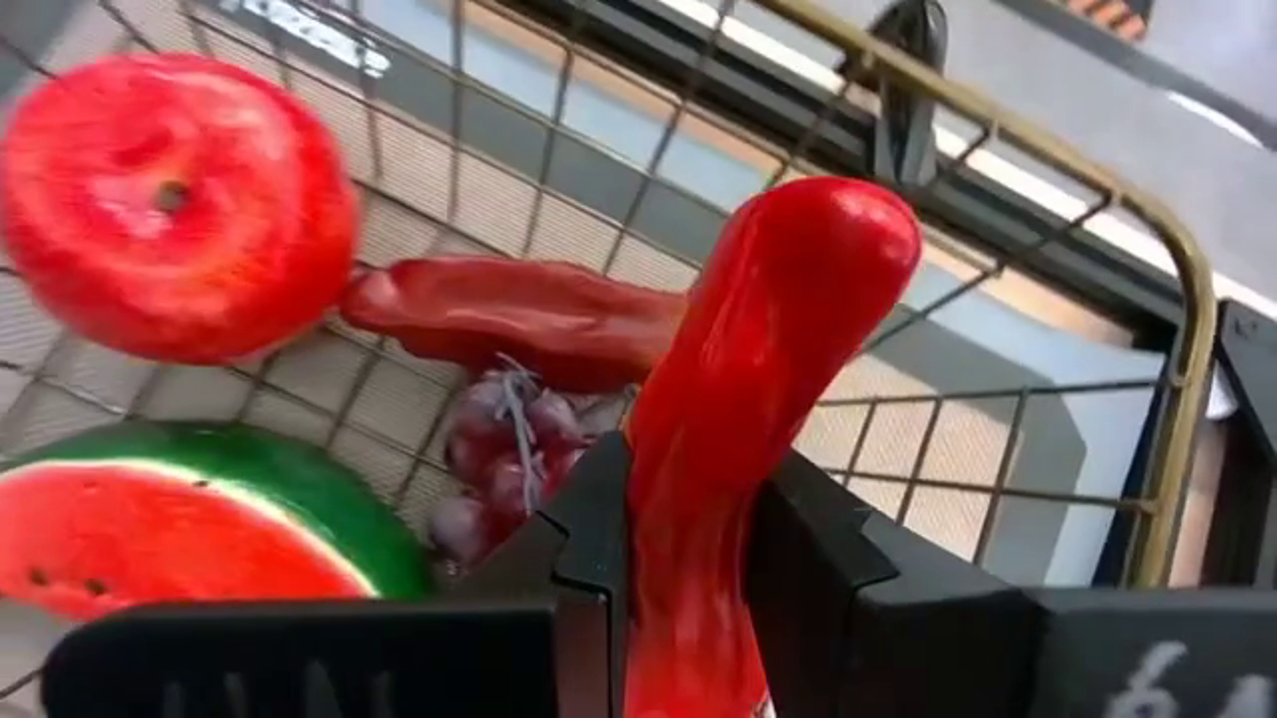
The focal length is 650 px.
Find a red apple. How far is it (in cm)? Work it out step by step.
Pixel: (180, 198)
Edge pixels: (178, 54), (178, 361)
Span in pixels = 361 - 54 = 307 px
Actual span: about 7.6 cm
Depth = focal length * actual span / span in pixels = 650 * 7.6 / 307 = 16.1 cm
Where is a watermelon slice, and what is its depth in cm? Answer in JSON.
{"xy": [162, 511], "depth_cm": 17.2}
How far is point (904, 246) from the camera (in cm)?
6.6
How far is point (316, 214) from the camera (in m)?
0.17
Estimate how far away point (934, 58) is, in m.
0.24
